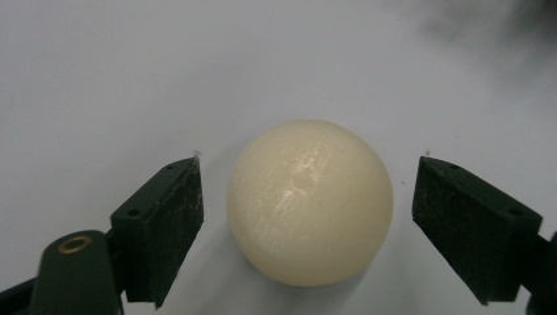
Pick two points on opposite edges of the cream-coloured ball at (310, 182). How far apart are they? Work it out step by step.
Actual size ≈ 6.5 cm
Opposite edges: (310, 121), (310, 285)
Apparent size = 285 - 121 = 164 px
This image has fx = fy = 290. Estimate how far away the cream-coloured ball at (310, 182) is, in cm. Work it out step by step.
Depth = focal length * actual size / apparent size = 290 * 6.5 / 164 = 11.5 cm
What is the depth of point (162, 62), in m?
0.179
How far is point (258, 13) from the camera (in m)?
0.198
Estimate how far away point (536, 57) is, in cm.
18.7
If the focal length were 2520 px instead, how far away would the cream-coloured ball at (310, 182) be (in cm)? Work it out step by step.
Depth = focal length * actual size / apparent size = 2520 * 6.5 / 164 = 99.9 cm
